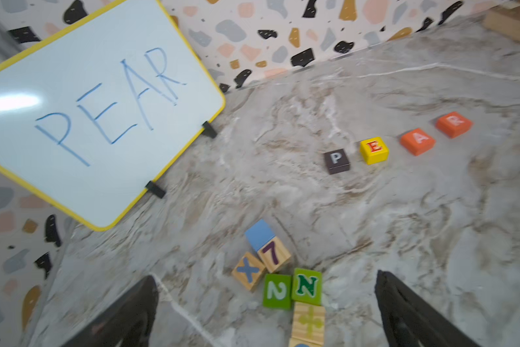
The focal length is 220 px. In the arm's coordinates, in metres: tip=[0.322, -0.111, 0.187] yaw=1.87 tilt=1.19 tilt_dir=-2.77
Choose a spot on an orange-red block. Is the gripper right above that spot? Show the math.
Orange-red block: at (453, 124)
Where the gripper would land: (295, 329)
Gap right in the picture: about 0.242 m
Gap up in the picture: about 0.215 m
Picture right, in the arm's axes = (cos(yaw), sin(yaw)) = (cos(1.87), sin(1.87)) = (-0.295, 0.956)
Picture up, in the arm's axes = (-sin(yaw), cos(yaw)) = (-0.956, -0.295)
Move = gap right * picture right + gap up * picture up = 0.242 * (-0.295, 0.956) + 0.215 * (-0.956, -0.295) = (-0.277, 0.168) m
Target = tip + move = (0.322, -0.111) + (-0.277, 0.168) = (0.045, 0.057) m
Distance to move = sqrt((-0.277)^2 + 0.168^2) = 0.324 m
Lined up (within 0.02 m)? 0.324 >= 0.02, so no
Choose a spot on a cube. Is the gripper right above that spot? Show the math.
Cube: at (375, 151)
Where the gripper would land: (295, 329)
Gap right in the picture: about 0.126 m
Gap up in the picture: about 0.185 m
Picture right, in the arm's axes = (cos(yaw), sin(yaw)) = (cos(1.87), sin(1.87)) = (-0.295, 0.956)
Picture up, in the arm's axes = (-sin(yaw), cos(yaw)) = (-0.956, -0.295)
Move = gap right * picture right + gap up * picture up = 0.126 * (-0.295, 0.956) + 0.185 * (-0.956, -0.295) = (-0.214, 0.066) m
Target = tip + move = (0.322, -0.111) + (-0.214, 0.066) = (0.108, -0.045) m
Distance to move = sqrt((-0.214)^2 + 0.066^2) = 0.224 m
Lined up (within 0.02 m)? 0.224 >= 0.02, so no
